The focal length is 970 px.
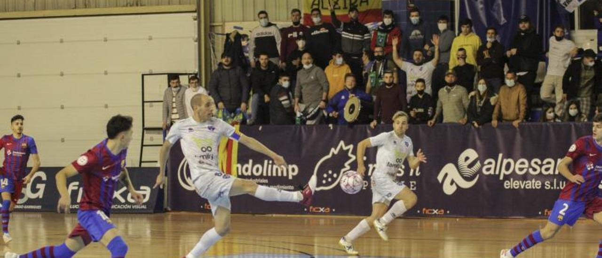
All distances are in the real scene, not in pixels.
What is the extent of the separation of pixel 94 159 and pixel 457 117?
1343 centimetres

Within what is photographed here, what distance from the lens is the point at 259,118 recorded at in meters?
25.8

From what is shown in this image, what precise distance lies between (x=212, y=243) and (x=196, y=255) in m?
0.28

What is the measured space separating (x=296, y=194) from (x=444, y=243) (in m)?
5.57

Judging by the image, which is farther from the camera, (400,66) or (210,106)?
(400,66)

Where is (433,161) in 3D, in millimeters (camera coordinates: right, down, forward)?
(3216, 783, 23531)

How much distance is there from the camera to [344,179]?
1562cm

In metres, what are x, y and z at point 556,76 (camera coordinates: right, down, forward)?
(6.23, -1.28, 23.59)

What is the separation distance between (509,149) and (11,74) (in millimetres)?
17062

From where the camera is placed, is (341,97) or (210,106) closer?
(210,106)

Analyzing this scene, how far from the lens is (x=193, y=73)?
97.1ft

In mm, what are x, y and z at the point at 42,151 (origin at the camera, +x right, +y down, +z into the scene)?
(-8415, 726, 31484)

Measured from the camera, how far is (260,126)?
2525 cm

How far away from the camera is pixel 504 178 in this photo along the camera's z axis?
2284cm

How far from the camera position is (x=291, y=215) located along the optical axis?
82.3 ft

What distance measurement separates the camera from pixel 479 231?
2023cm

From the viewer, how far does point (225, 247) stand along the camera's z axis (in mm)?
17328

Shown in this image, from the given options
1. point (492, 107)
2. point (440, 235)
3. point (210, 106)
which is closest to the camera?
point (210, 106)

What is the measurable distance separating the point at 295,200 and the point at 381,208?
12.3ft

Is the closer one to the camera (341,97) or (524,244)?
(524,244)

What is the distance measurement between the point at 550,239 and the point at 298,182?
309 inches

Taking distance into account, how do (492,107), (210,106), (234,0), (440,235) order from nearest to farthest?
(210,106), (440,235), (492,107), (234,0)

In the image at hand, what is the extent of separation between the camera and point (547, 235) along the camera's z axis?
13.3 metres
